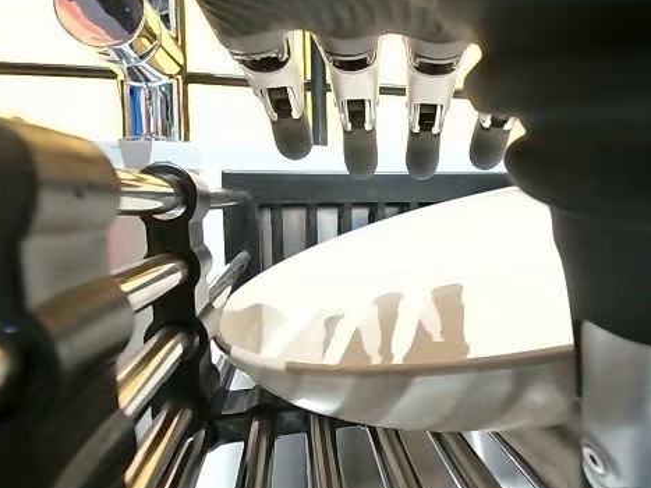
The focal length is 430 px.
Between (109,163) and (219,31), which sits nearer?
(109,163)

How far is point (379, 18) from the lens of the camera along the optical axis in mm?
81

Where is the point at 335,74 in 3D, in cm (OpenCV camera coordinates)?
(0.3, -5.4, 14.0)

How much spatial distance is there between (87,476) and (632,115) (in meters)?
0.082

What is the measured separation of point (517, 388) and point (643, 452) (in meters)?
0.023

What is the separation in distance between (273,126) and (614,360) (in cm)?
13.7

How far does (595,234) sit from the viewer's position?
0.057 meters

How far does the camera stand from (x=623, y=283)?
2.23 inches

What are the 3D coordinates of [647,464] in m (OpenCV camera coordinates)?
(0.051, 0.035, 0.063)

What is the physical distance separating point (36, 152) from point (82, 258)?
0.60 inches

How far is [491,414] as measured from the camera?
88 millimetres

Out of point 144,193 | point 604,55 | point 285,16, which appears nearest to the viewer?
point 604,55

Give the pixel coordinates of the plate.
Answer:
[409,317]

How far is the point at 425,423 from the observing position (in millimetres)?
95

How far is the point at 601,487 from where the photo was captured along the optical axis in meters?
0.071

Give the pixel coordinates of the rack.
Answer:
[130,343]

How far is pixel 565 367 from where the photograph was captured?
0.262ft

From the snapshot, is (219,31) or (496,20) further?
(219,31)

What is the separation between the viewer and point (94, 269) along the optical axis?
65mm
